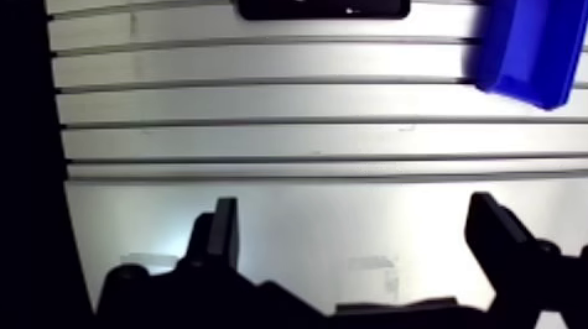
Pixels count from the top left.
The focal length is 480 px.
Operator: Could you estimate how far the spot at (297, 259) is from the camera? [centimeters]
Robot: Depth: 64.0 cm.
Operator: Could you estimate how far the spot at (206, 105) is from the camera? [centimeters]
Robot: Depth: 58.0 cm.
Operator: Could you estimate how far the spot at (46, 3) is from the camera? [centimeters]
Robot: Depth: 53.4 cm.
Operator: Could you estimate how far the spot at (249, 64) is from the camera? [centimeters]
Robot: Depth: 56.2 cm.
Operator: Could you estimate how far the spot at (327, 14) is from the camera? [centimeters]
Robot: Depth: 53.1 cm.
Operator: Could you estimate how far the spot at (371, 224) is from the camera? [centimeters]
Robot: Depth: 62.2 cm.
